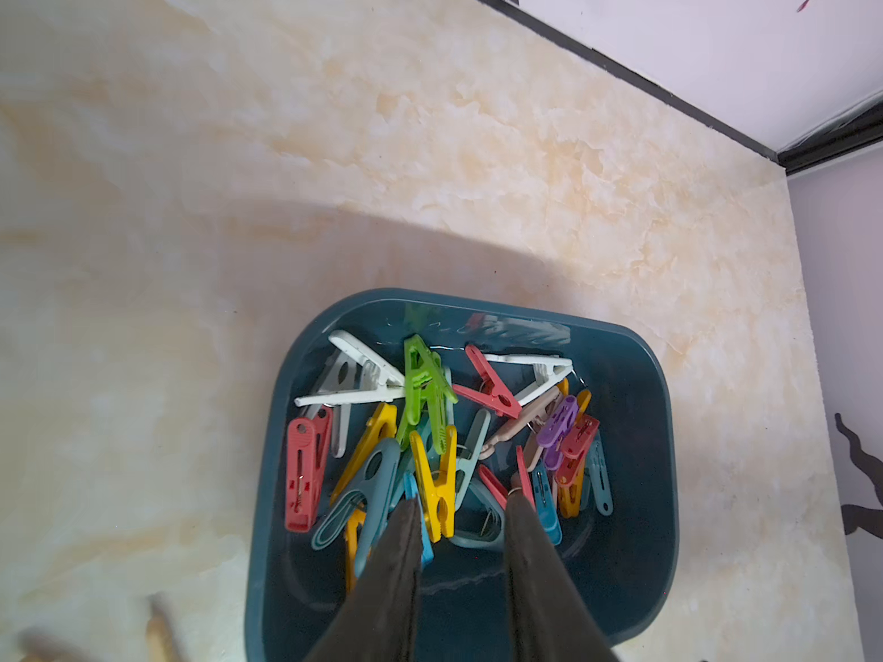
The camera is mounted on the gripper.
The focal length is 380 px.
is it lined up with the heaped pegs located at (492, 388) within 2 inches or not
Format: JSON
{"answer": false}
is it lined up with the yellow peg located at (435, 481) within 1.7 inches or not
Format: JSON
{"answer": false}
How far is the box located at (645, 453) from the end of the gripper fingers in inches? Format: JSON
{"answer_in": 8.8}
Work out how far the yellow peg located at (435, 481) is from the camera's viewpoint. (Unit: inches) Format: JSON
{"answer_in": 8.5}
